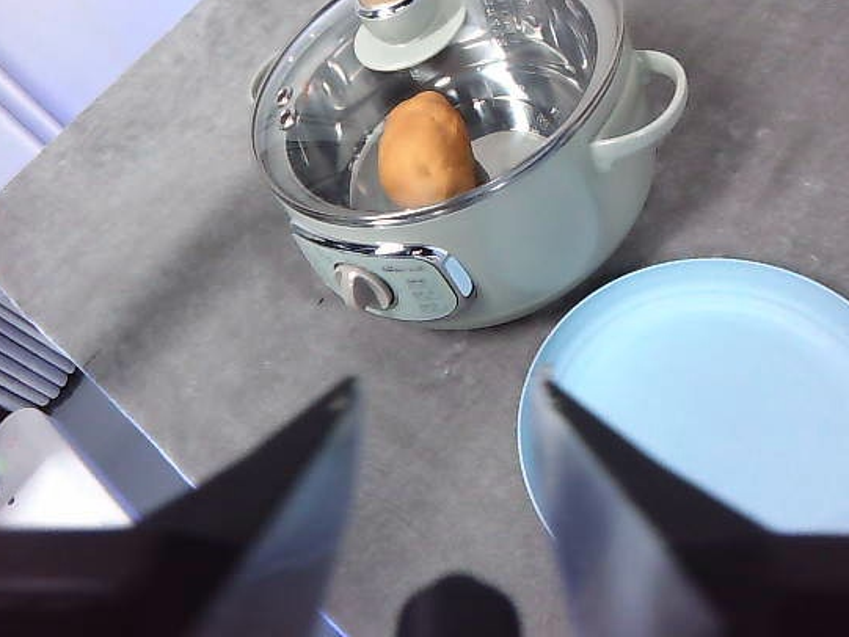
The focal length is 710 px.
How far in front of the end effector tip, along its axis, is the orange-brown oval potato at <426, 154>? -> 32.3 centimeters.
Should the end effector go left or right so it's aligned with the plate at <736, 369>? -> Right.
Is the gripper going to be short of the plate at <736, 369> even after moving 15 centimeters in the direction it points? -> Yes.
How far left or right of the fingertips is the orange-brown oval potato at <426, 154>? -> Left 1.3 centimeters.
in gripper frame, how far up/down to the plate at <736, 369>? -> Down 13.0 centimeters.
